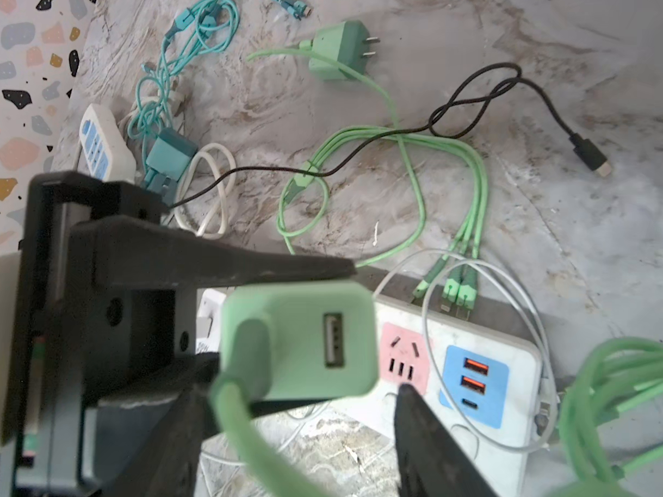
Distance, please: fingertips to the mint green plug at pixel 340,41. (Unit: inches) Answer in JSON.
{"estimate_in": 11.2}
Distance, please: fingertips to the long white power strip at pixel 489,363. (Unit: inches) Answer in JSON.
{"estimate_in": 6.5}
